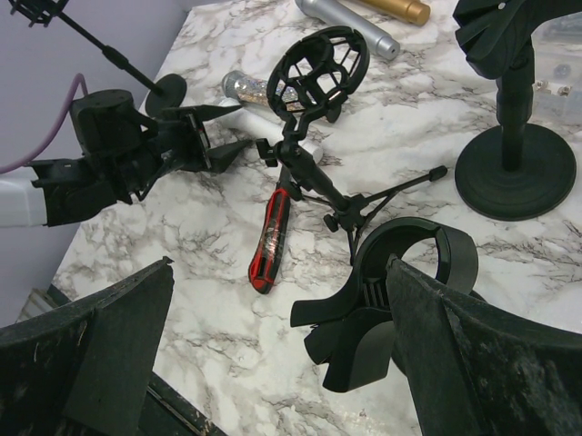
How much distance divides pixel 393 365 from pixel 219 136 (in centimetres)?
46.2

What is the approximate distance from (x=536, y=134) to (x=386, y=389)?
308mm

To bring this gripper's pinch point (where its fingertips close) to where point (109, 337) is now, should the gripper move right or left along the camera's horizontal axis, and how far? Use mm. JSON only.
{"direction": "left", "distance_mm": 44}

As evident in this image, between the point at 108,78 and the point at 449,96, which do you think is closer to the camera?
the point at 449,96

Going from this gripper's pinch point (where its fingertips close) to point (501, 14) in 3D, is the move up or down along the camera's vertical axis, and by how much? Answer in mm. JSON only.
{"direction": "up", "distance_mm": 137}

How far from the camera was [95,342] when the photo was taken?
0.088 meters

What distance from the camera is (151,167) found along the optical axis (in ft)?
1.538

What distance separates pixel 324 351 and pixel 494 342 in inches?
4.98

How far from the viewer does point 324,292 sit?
44.0 cm

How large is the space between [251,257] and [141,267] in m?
0.233

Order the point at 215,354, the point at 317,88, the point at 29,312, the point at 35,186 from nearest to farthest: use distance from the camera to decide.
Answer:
the point at 317,88
the point at 35,186
the point at 215,354
the point at 29,312

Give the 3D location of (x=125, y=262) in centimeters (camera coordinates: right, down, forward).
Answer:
(-30.6, 7.8, 64.7)

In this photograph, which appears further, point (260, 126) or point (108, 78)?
point (108, 78)

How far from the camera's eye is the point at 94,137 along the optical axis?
40.7 centimetres

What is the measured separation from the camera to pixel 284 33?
2.113ft

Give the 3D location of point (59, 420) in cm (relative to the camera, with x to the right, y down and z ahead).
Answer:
(-5.0, 4.3, 7.5)

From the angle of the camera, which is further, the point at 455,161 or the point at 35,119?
the point at 35,119

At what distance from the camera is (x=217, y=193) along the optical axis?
58.8cm

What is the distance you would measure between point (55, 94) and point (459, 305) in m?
0.851

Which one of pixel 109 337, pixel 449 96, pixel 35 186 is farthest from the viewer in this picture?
pixel 449 96

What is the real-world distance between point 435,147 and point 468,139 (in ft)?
0.124

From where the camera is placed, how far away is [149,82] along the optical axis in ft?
2.368

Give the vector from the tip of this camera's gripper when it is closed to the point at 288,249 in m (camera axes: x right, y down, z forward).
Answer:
(0.000, 0.020, 0.336)

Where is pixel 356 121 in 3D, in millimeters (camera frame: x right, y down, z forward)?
(89, -139, 501)

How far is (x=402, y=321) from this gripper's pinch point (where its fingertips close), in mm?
53

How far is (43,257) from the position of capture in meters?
0.765

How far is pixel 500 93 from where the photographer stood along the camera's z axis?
0.262 metres
